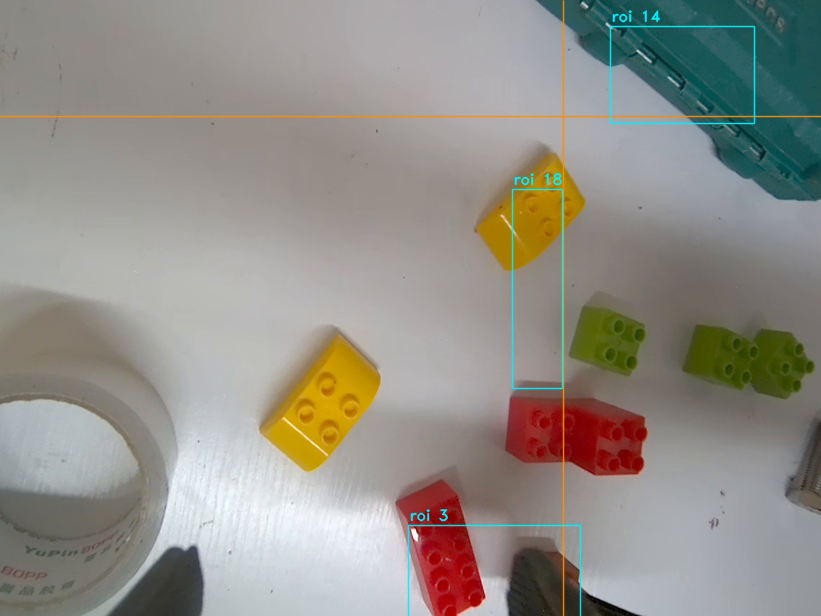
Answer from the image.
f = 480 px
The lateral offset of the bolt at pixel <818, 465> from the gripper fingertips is 33.9 centimeters to the right.
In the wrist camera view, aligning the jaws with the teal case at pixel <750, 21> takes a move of 20.7 centimeters to the right and 9.8 centimeters up.
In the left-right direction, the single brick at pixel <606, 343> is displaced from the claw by 14.6 centimeters to the right.
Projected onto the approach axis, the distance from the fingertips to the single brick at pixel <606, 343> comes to 17.8 centimeters.
